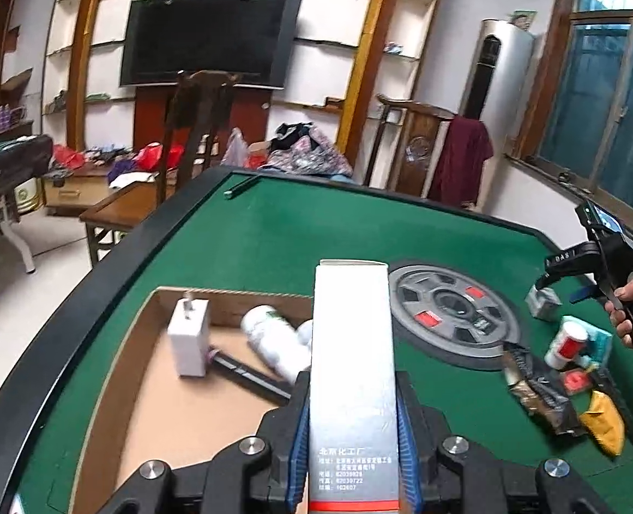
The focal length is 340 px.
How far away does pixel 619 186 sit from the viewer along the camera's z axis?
1.147 metres

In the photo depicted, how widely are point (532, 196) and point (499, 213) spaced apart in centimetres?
35.7

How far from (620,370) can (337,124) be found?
7.339 feet

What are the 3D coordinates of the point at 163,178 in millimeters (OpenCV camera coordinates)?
(-494, -260, 981)

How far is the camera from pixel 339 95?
84.21 inches

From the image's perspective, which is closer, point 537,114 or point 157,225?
point 157,225

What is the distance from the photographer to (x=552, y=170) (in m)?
1.596

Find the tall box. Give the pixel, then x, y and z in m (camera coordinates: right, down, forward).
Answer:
[354,391], at (0.011, 0.042, 0.098)

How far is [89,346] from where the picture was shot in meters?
0.257

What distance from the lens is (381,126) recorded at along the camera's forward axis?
1.368 meters

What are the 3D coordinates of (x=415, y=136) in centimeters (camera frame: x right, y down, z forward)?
(41.2, -53.0, 133.9)

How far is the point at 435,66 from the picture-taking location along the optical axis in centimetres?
191.6

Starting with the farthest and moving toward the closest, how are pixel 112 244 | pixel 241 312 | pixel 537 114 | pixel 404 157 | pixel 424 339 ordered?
1. pixel 537 114
2. pixel 404 157
3. pixel 112 244
4. pixel 424 339
5. pixel 241 312

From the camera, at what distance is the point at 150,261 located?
39.4cm

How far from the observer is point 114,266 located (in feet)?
1.187

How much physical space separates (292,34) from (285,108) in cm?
54.9

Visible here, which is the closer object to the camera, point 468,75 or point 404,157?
point 404,157

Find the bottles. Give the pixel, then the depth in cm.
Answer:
(276, 336), 26.7 cm

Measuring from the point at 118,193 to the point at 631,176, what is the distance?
2.413 meters
